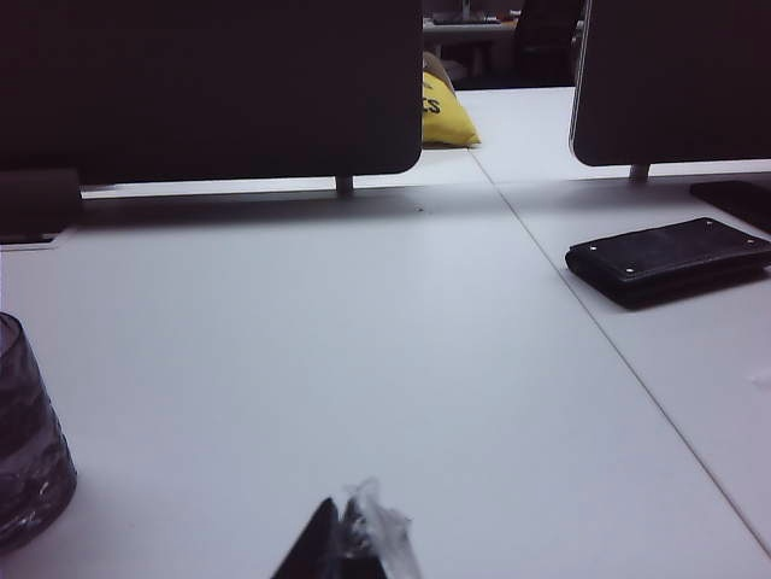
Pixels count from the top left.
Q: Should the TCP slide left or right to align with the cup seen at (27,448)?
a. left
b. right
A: a
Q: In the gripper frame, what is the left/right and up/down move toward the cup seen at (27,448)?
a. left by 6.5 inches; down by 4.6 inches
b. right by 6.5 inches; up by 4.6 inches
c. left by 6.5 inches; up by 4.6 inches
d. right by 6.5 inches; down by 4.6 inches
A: a
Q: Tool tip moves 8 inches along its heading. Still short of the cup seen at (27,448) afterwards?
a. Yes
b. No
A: b
